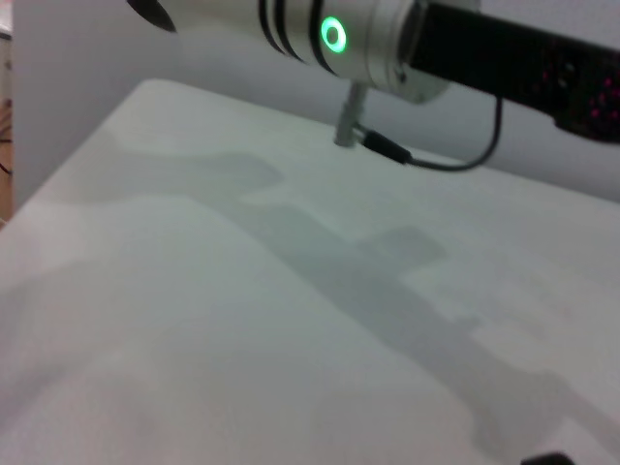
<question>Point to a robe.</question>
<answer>robe not visible</answer>
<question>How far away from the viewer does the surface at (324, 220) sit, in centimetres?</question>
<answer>43.2</answer>
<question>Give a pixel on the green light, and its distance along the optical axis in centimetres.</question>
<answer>(334, 35), 21.2cm</answer>
